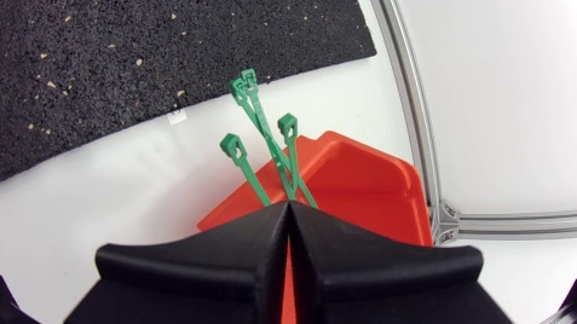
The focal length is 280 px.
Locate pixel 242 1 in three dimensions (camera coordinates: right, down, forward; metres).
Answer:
(-0.042, -0.144, 0.216)

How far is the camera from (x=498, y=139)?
0.40m

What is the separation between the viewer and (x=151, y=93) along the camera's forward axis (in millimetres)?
166

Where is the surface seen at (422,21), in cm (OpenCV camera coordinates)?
(24.6, -25.1, 41.0)

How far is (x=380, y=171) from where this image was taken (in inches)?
7.70

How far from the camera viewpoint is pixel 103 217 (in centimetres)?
15.3

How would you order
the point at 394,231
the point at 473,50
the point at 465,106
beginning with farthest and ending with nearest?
the point at 465,106, the point at 473,50, the point at 394,231

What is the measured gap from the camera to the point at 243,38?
0.22 meters

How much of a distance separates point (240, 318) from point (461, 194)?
0.58 m

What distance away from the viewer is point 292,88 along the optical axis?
0.27m

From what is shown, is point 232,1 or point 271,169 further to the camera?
point 232,1

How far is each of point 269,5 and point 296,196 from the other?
185mm

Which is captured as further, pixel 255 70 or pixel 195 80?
pixel 255 70

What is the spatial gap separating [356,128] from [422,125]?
0.626 feet

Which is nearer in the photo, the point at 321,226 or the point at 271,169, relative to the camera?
the point at 321,226

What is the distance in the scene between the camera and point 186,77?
184 millimetres

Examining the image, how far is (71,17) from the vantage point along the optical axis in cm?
12.0

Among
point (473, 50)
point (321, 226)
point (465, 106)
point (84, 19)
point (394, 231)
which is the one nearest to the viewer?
point (321, 226)

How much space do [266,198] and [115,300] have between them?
127mm

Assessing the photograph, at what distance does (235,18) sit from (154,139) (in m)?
0.12

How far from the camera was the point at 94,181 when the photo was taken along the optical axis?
150 millimetres

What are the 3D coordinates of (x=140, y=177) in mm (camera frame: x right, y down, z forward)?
(-103, 13, 173)

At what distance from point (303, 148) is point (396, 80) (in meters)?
0.35
